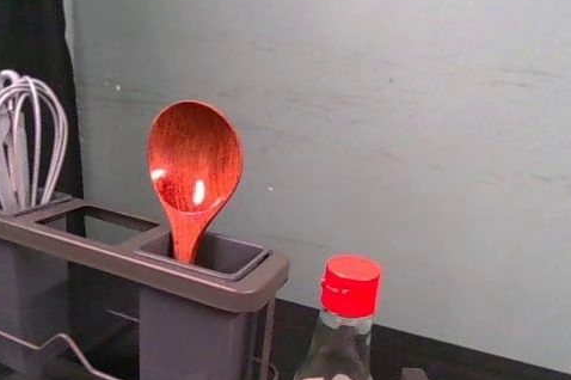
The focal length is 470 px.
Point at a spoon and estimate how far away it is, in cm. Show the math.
Pixel: (194, 142)
Opposite edges: (156, 191), (241, 165)
Size in the image = √((241 − 156)² + (191 − 165)²) = 89 px
Actual size ≈ 5.4 cm
Depth = focal length × actual size / size in the image = 470 × 5.4 / 89 = 28.5 cm
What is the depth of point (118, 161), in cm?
93.8
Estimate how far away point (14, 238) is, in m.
0.275
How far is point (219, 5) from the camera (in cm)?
78.1
